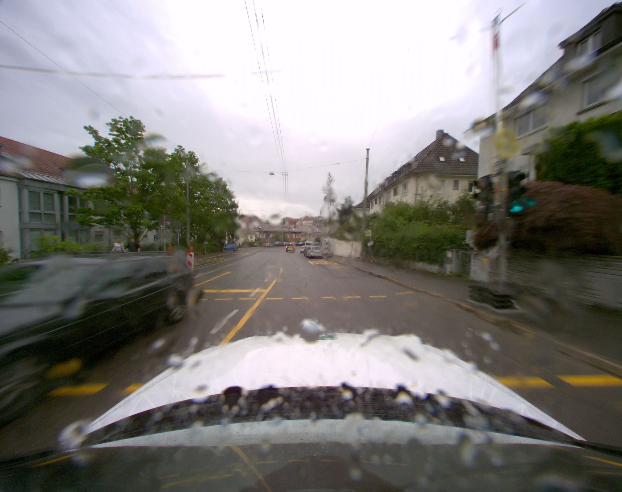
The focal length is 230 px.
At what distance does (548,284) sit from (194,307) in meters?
8.96

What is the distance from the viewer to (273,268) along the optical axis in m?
16.4

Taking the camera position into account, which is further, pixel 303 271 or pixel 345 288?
pixel 303 271

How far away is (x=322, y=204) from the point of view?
151 feet

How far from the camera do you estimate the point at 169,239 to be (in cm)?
3561

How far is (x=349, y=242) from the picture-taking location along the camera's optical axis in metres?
27.1

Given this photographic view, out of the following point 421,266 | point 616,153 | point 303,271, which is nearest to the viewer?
point 616,153

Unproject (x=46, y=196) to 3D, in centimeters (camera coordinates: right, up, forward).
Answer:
(-1987, 348, 1720)

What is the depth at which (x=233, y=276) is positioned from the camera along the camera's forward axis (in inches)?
476

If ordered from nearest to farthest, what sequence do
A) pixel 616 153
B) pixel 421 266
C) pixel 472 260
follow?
pixel 616 153 → pixel 472 260 → pixel 421 266

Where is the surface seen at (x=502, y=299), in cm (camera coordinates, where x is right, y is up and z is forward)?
(390, -113, 484)

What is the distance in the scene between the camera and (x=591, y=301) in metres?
5.14

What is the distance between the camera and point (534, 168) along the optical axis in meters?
7.07

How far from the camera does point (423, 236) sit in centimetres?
1172

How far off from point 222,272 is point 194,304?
9184mm

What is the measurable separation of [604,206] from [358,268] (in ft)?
35.1

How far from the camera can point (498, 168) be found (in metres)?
5.13

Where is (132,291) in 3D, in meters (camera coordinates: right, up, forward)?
(-2.85, -0.71, 3.62)

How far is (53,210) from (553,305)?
2821 cm

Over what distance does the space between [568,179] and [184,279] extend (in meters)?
10.2

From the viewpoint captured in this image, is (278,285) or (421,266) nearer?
(278,285)

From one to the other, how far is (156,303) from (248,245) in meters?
65.7

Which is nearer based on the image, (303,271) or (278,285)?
(278,285)
